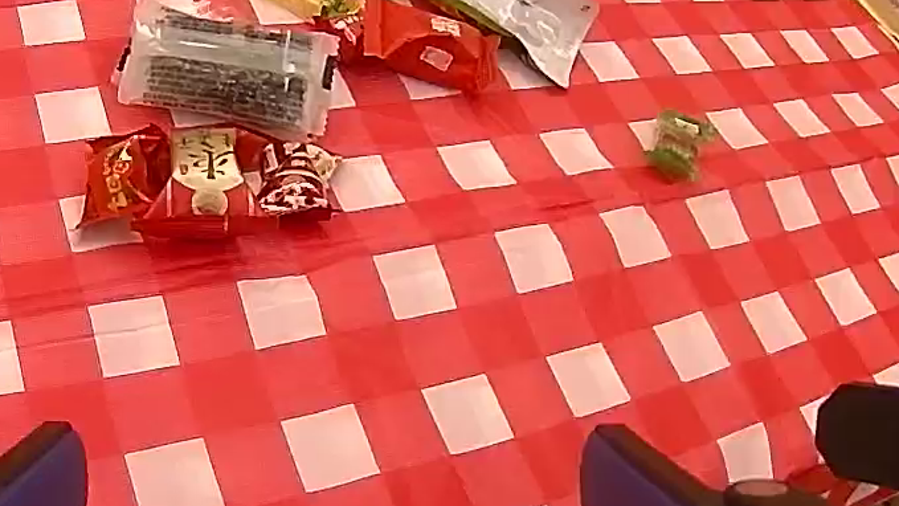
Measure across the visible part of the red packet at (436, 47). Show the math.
Real span ≈ 6.5 cm
Opposite edges: (362, 23), (497, 67)
Apparent span = √((497 − 362)² + (67 − 23)²) = 142 px
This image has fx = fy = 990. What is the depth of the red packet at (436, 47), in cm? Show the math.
Distance = focal length × real span / apparent span = 990 × 6.5 / 142 = 45.3 cm
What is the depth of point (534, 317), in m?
0.385
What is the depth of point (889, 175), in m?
0.499
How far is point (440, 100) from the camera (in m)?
0.454
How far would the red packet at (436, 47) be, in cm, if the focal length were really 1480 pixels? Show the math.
Distance = focal length × real span / apparent span = 1480 × 6.5 / 142 = 67.7 cm
